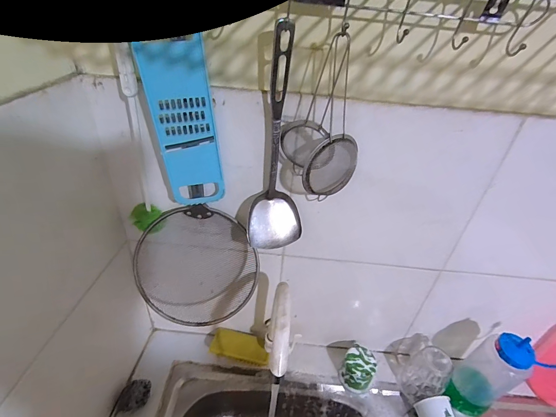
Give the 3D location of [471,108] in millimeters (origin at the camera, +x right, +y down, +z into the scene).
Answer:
(267, -137, 434)

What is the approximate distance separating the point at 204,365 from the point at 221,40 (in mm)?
663

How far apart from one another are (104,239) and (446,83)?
22.77 inches

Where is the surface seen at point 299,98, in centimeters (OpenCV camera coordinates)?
(2.9, -15.2, 43.3)

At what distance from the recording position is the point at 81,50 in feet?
1.37

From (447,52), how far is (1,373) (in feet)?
2.18

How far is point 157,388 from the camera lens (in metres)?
0.68

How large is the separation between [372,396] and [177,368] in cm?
43.8

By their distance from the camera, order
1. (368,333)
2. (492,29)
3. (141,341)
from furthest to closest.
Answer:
(368,333), (141,341), (492,29)

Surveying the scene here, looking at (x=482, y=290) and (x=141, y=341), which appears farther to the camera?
(x=141, y=341)

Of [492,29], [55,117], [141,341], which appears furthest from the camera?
[141,341]

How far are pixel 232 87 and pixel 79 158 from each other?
0.833 feet

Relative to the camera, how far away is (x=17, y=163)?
1.275 ft

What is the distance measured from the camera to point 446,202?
1.696 feet

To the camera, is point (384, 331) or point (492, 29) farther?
point (384, 331)

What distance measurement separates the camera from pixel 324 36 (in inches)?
15.37

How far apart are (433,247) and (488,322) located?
0.903 feet

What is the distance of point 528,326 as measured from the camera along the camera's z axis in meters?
0.66

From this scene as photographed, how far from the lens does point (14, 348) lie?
0.39 m

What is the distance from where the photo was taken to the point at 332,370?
73.2 cm

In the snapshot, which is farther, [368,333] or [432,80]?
[368,333]

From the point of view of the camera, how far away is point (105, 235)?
0.54 meters

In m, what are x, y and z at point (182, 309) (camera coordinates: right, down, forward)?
(-0.220, 0.232, 0.725)
